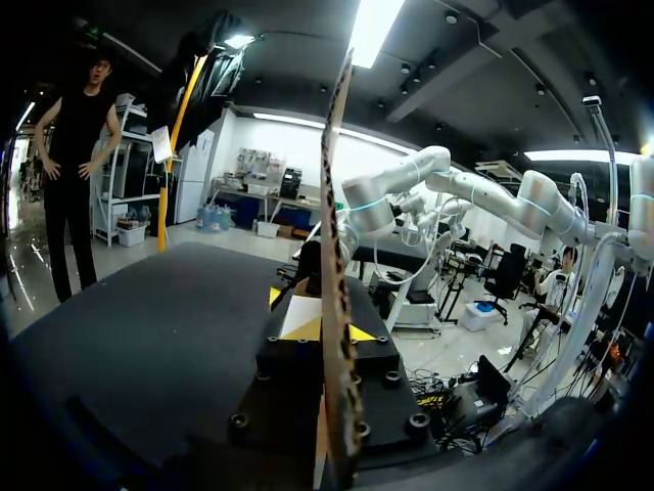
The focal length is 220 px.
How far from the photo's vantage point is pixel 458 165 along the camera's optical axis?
4.458 meters

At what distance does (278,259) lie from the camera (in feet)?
9.917

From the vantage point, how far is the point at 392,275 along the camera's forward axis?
2226 mm

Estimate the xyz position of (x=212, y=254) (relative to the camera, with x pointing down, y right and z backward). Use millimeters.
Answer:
(47, -389, -645)

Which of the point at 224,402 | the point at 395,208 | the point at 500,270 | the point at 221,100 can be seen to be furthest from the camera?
the point at 500,270

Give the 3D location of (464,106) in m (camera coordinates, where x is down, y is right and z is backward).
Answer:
(-2.423, 2.469, -2.792)

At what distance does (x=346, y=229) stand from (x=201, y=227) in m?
3.700

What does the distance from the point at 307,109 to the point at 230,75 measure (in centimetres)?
377.1

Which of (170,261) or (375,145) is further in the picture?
(375,145)

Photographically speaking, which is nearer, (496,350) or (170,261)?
(170,261)

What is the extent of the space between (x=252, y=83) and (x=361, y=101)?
2557 mm

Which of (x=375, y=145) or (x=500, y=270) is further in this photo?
(x=375, y=145)

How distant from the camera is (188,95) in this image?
0.722 meters

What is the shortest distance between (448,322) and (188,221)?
15.310 ft

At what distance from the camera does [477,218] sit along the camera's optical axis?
506.2 centimetres

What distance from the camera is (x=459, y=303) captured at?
9.237 feet

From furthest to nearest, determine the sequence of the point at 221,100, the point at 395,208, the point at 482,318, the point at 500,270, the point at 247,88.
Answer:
the point at 247,88 → the point at 500,270 → the point at 482,318 → the point at 395,208 → the point at 221,100

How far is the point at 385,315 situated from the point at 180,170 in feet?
12.906

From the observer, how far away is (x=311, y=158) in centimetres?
469.9

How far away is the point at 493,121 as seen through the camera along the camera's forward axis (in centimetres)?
270.3

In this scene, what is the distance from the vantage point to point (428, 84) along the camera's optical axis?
221.0 cm

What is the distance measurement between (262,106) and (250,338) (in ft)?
16.467

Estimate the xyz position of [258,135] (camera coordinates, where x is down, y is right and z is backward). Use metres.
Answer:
(-2.500, -1.690, -4.545)
